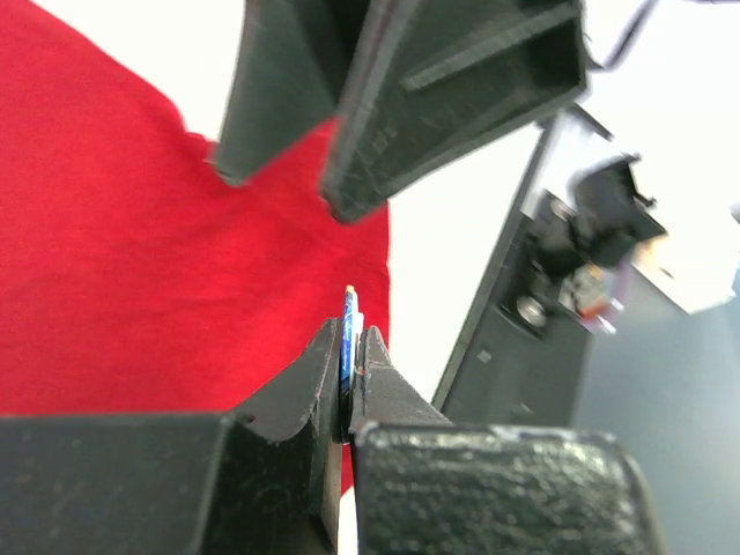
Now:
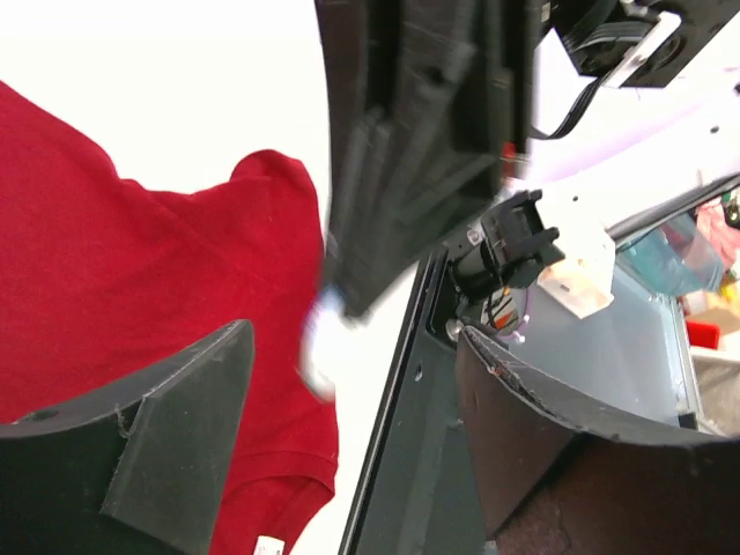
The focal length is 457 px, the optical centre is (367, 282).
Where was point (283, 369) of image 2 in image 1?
hidden
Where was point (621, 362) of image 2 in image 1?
[736, 368]
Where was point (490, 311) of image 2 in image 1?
[574, 294]
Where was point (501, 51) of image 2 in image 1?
moved
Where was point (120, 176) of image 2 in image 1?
[188, 129]
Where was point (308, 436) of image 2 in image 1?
hidden
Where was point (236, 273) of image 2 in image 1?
[297, 233]
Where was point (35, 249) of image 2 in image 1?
[105, 196]
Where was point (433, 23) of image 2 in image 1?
out of view
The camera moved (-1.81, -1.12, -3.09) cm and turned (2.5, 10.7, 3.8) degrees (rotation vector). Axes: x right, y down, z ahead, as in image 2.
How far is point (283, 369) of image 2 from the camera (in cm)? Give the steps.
Same point in image 1: hidden, so can't triangulate
Depth ~ 40.0 cm
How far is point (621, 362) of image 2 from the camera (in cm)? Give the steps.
Same point in image 1: (736, 368)
Lens distortion: small
With the camera's turn undone = (736, 368) rotated by (-2.5, -10.7, -3.8) degrees = (619, 358)
Shift in y = 358 - 362 = -4 px, too small to triangulate
Depth ~ 72.0 cm
